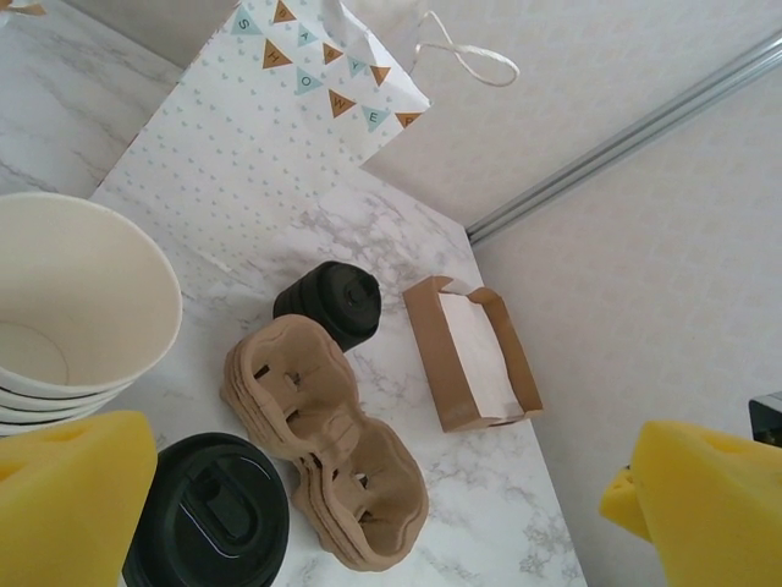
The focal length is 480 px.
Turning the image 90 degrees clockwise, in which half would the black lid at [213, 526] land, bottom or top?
top
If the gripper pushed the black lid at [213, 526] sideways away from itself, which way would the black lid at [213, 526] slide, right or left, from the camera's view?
left
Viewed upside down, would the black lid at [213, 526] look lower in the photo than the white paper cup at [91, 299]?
no
